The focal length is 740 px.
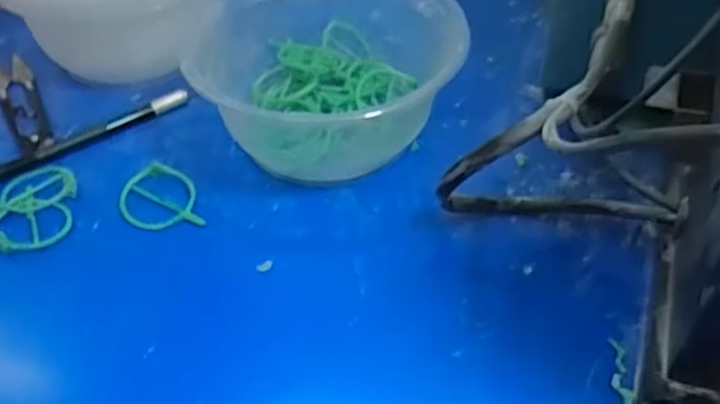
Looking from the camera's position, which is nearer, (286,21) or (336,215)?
(336,215)

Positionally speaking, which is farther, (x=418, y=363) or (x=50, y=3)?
(x=50, y=3)

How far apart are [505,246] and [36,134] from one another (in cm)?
24.8

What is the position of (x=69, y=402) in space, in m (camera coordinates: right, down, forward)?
(-0.113, 0.077, 0.276)

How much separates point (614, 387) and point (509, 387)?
0.04 metres

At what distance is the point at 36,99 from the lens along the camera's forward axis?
0.41 metres

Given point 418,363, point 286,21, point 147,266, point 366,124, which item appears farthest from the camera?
point 286,21

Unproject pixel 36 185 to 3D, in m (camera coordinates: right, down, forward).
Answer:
(-0.163, -0.008, 0.363)

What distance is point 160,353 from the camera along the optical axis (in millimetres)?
294

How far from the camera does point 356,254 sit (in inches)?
13.06

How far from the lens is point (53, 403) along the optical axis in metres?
0.28

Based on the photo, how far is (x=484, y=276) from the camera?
1.057 ft

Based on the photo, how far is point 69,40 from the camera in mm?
408

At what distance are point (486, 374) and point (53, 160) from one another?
0.24 meters

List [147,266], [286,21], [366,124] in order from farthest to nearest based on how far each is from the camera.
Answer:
[286,21], [366,124], [147,266]

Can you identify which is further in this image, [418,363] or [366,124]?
[366,124]

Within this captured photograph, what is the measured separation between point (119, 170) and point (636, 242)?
252 mm

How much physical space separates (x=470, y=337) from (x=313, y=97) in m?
0.16

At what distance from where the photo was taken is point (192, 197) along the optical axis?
1.174 feet

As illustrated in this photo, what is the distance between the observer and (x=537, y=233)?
341 millimetres

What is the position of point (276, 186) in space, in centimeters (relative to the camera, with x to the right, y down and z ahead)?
(-4.2, -0.7, 36.6)

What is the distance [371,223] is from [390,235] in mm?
12

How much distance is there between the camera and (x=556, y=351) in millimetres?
294
